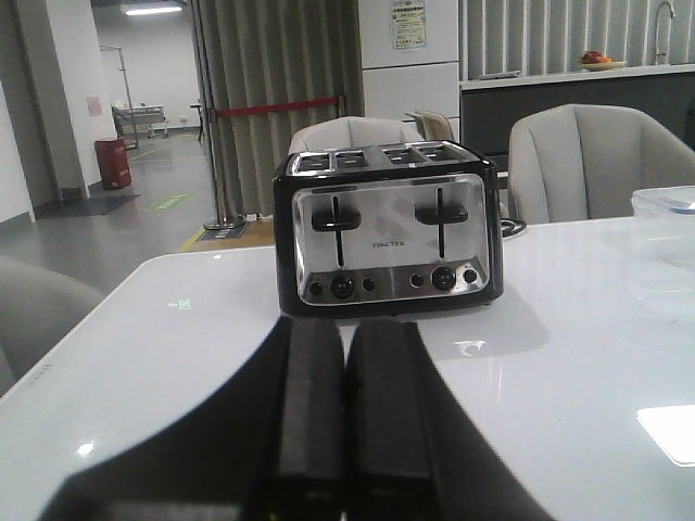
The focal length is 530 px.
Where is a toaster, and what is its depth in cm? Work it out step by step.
Pixel: (387, 228)
Endpoints: (275, 237), (498, 221)
Apparent size = sqrt((498 - 275)^2 + (237 - 221)^2) = 224 px
Actual size ≈ 25.0 cm
Distance from the camera = focal length * actual size / apparent size = 530 * 25.0 / 224 = 59.2 cm
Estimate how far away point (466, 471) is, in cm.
7.2
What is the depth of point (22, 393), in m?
0.529
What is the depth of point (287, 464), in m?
0.074
